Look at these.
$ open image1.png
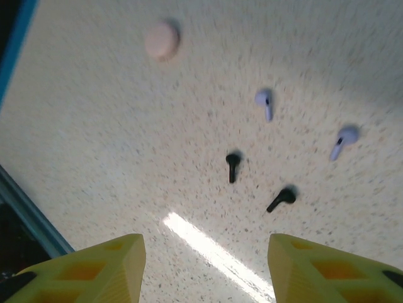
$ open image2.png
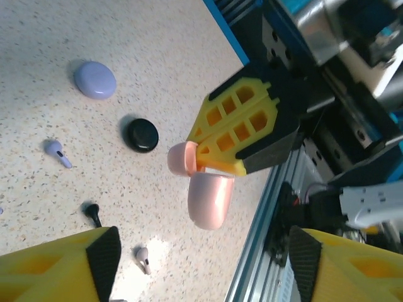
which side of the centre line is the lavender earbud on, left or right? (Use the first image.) right
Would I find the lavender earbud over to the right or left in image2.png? left
